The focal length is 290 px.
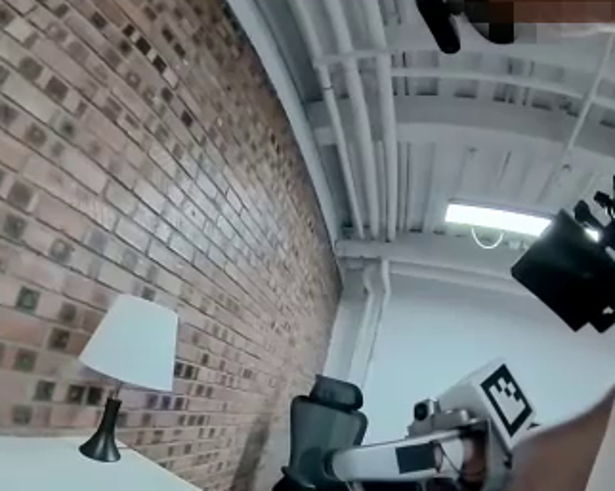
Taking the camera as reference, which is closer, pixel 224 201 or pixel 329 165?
pixel 224 201

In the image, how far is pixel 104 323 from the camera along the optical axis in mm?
465

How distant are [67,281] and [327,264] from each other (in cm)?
225.9

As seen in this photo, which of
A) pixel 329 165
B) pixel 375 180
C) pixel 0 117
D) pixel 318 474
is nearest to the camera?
pixel 0 117

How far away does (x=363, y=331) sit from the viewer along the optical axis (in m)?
2.875

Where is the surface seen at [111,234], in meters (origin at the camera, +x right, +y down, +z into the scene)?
(-0.442, -0.054, 0.589)

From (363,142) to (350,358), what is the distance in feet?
6.805

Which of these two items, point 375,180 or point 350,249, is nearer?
point 375,180

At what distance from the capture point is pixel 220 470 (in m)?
1.045

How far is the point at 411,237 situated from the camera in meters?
2.932

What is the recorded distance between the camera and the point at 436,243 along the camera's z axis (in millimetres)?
2834

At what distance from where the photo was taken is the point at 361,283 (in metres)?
3.400

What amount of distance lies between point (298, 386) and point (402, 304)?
1429mm

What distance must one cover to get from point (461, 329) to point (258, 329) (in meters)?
2.307

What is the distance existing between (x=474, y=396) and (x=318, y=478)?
4.769 feet

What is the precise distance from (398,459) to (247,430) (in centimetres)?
143.8

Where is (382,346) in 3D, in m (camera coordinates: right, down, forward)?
(0.767, 0.933, 2.790)

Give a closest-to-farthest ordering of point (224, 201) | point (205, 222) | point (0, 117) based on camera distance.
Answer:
point (0, 117)
point (205, 222)
point (224, 201)

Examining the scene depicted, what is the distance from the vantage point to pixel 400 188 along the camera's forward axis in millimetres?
2790

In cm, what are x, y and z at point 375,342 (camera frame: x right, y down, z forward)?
(68.6, 89.6, 278.1)

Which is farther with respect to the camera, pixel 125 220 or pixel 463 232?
pixel 463 232

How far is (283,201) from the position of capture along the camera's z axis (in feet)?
5.233

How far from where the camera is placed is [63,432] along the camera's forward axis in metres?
0.388
